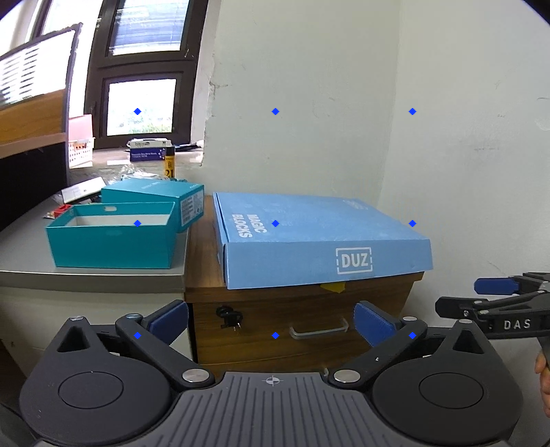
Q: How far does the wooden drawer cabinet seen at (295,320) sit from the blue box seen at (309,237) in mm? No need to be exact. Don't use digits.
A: one hundred thirty-six millimetres
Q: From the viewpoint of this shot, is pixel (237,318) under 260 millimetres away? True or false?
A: false
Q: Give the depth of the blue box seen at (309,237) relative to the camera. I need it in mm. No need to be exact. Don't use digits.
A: three hundred twenty millimetres
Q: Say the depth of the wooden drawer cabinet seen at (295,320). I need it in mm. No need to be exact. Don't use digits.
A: three hundred seventy-five millimetres
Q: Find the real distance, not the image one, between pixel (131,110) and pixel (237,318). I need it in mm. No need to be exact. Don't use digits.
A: one thousand five hundred forty-four millimetres
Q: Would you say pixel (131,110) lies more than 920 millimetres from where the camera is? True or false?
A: true
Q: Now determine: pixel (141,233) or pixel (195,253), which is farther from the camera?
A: pixel (195,253)
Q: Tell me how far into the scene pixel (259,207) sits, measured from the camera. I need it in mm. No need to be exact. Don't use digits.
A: four hundred seventeen millimetres
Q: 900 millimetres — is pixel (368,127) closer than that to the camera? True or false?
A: true
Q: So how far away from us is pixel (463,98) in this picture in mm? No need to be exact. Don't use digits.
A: four hundred thirty-four millimetres
